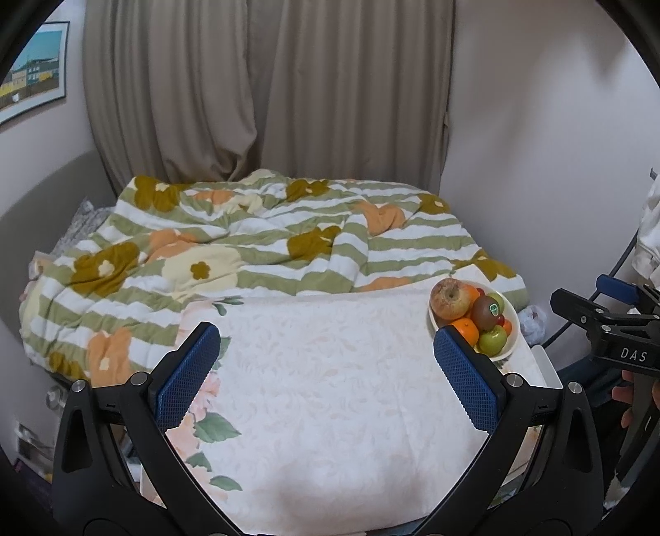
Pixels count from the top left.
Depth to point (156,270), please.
707 millimeters

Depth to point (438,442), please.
254 millimeters

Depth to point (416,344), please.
393 millimeters

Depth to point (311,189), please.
1270 millimeters

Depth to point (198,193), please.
1023 millimeters

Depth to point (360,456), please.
247 millimeters

